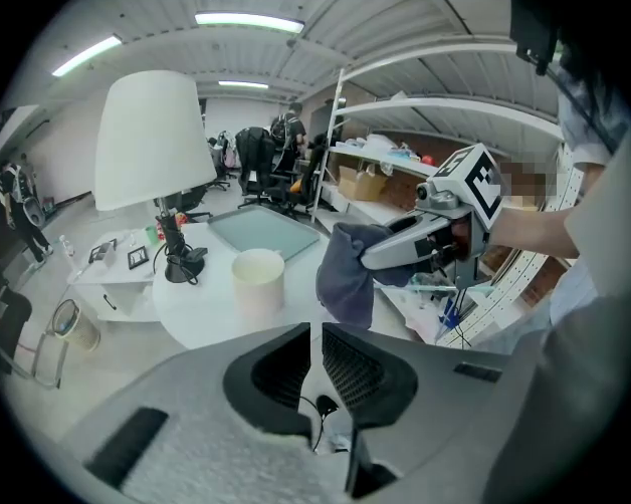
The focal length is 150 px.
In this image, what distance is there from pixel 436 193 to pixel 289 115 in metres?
2.281

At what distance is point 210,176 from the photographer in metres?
0.201

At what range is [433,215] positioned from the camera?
0.468 ft

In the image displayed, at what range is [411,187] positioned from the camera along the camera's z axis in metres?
1.359

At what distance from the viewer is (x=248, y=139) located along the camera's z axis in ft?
4.401

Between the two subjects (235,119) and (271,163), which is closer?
(271,163)

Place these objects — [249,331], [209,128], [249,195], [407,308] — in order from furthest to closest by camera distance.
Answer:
[209,128]
[249,195]
[407,308]
[249,331]

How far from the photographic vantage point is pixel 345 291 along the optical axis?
17.7 cm

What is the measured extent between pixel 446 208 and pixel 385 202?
1573mm

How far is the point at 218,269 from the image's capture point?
1.022 feet

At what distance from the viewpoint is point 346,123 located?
5.010 ft

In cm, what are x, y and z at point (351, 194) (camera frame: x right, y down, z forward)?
(30.3, -49.0, 122.3)

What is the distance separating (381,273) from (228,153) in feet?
11.354

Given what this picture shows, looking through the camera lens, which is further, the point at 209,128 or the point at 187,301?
the point at 209,128

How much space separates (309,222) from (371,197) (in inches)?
40.89

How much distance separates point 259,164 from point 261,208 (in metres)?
1.398

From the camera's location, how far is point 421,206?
0.559 feet

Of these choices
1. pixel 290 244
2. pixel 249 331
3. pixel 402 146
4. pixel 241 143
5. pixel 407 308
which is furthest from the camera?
pixel 241 143

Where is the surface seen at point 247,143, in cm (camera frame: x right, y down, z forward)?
(-73.9, -119.2, 136.1)

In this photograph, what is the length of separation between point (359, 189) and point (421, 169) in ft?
1.782

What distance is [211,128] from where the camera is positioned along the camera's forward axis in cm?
320.8

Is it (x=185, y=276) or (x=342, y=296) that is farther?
(x=185, y=276)

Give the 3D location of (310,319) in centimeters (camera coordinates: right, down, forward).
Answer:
(-0.8, 12.2, 25.9)
